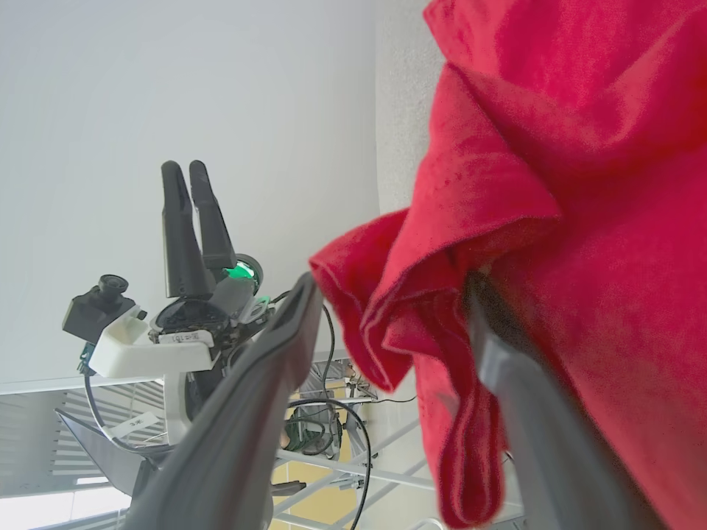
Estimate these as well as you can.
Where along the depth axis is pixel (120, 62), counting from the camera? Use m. About 0.584 m.
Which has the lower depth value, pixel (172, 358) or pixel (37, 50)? Pixel (172, 358).
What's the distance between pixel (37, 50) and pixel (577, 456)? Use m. About 0.805 m.
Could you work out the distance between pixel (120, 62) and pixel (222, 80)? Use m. About 0.151 m.
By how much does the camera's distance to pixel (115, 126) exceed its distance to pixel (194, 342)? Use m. About 0.372 m.
